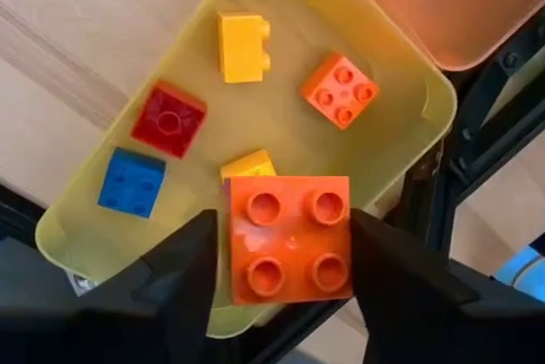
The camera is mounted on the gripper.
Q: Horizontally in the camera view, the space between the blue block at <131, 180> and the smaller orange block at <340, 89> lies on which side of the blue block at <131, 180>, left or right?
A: Right.
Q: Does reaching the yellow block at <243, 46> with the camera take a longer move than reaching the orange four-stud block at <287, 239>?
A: Yes.
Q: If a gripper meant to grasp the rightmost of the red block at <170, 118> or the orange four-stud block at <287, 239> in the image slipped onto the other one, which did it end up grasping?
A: The red block.
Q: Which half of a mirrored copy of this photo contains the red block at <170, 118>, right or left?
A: Right.
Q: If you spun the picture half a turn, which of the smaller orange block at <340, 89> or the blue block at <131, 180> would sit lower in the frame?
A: The smaller orange block.
